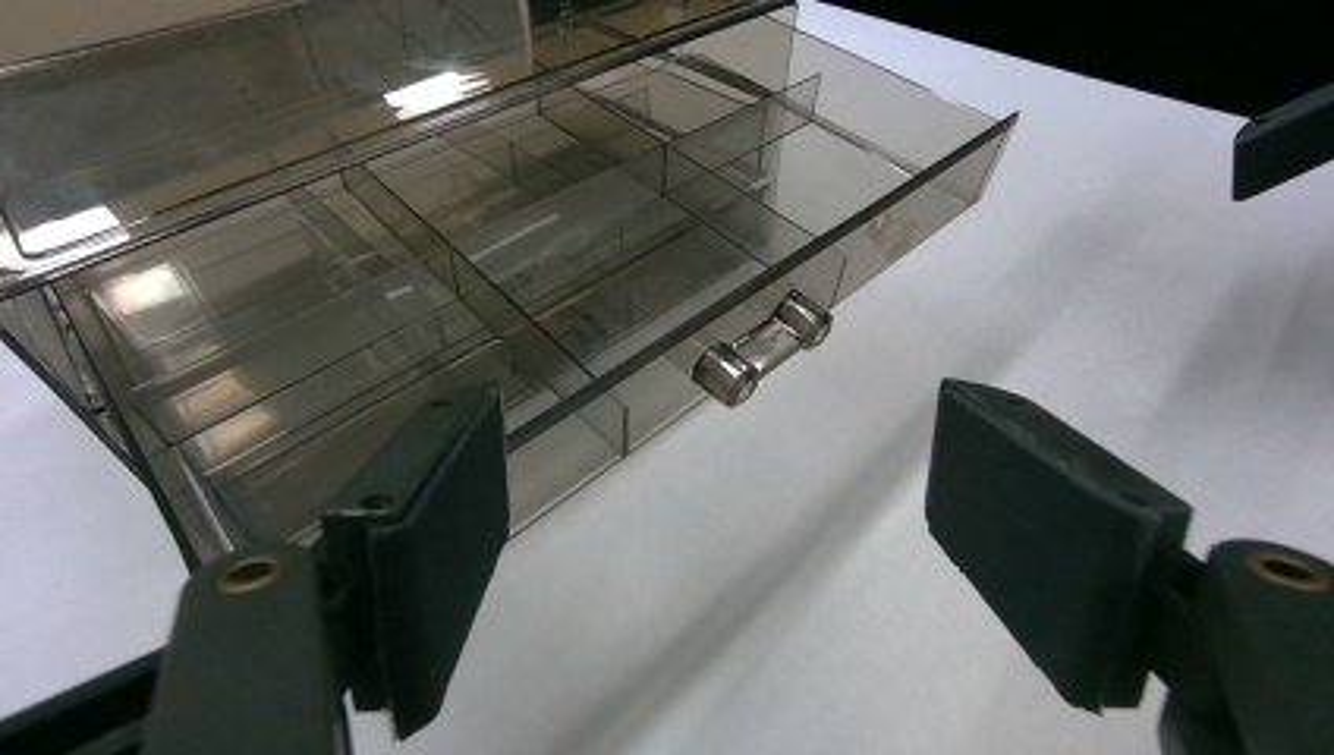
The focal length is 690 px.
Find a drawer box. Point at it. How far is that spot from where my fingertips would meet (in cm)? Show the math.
Where the fingertips would meet: pixel (724, 423), depth ≈ 11.4 cm
Drawer box: pixel (464, 215), depth ≈ 19.6 cm
Forward = object depth − fingertip depth = 19.6 − 11.4 = 8.2 cm
Right of the fingertips ≈ -6.8 cm
Down from the fingertips ≈ -5.4 cm
Distance = √(forward² + right² + down²) = √(8.2² + (-6.8)² + (-5.4)²) = 11.9 cm
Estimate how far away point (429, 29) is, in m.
0.27
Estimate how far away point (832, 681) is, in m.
0.19
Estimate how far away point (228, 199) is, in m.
0.15
